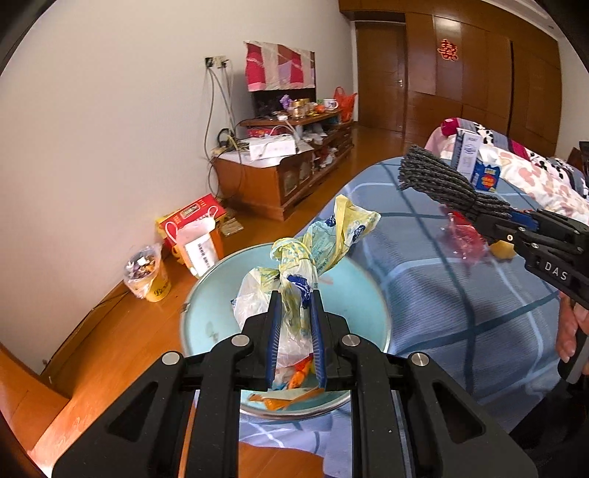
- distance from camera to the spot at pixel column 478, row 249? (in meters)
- 0.238m
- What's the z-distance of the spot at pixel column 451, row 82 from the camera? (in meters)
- 1.988m
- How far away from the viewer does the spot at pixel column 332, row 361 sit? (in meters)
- 0.070m
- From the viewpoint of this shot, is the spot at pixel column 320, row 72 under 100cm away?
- No
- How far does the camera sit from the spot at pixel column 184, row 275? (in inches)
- 42.0in
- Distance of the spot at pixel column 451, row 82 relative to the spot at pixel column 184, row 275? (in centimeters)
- 376.6cm
